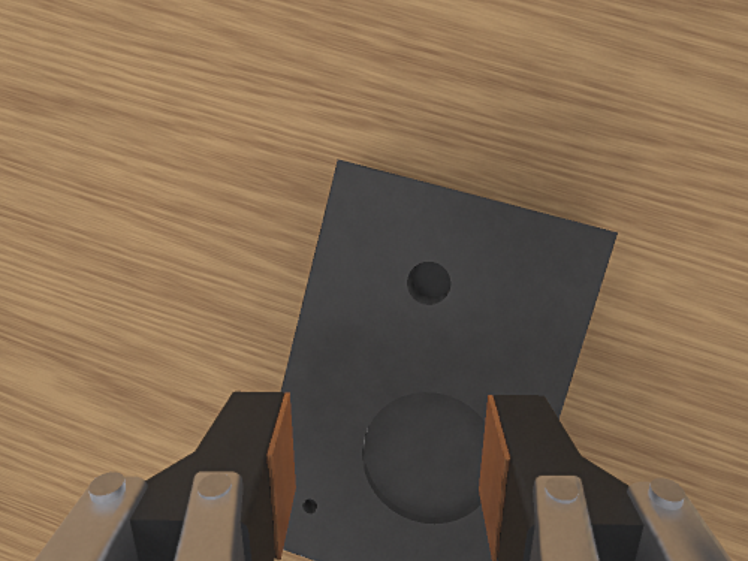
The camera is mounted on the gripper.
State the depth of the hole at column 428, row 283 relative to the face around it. approximately 1.4 cm
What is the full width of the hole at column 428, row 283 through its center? approximately 1.2 cm
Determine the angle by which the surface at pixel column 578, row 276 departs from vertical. approximately 90°
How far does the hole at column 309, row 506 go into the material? approximately 0.6 cm
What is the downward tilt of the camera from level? approximately 78°
